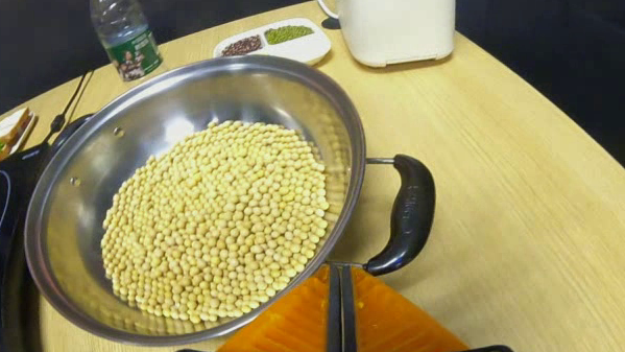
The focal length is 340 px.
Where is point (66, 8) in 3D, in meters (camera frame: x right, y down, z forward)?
(-0.529, -0.358, 0.465)

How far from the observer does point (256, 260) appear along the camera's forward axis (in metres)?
0.200

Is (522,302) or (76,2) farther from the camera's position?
(76,2)

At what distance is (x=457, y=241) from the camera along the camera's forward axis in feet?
0.640

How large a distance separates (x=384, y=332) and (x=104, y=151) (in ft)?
0.934

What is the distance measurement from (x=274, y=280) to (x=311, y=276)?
5.6 cm

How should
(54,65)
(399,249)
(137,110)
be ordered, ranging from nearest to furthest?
(399,249), (137,110), (54,65)

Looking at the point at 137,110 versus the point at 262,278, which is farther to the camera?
the point at 137,110

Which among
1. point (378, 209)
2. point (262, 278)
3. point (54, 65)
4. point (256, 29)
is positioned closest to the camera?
point (262, 278)

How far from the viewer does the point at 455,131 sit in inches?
10.14

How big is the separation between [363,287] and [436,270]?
80 millimetres

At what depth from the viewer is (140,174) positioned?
27.0cm

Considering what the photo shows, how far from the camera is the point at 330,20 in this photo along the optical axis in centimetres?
44.8

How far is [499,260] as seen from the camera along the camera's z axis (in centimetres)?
17.8

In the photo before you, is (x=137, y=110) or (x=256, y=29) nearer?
(x=137, y=110)

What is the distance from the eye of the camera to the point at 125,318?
0.168 meters

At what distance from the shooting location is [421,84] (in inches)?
12.18

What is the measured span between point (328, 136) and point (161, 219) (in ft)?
0.477

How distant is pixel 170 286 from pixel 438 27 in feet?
1.133

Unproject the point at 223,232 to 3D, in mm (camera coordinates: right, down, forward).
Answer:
(-60, 45, 219)

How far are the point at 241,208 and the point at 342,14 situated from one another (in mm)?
285

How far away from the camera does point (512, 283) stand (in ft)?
0.544

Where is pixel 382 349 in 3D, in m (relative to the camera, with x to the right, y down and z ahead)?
(0.020, 0.061, 0.088)
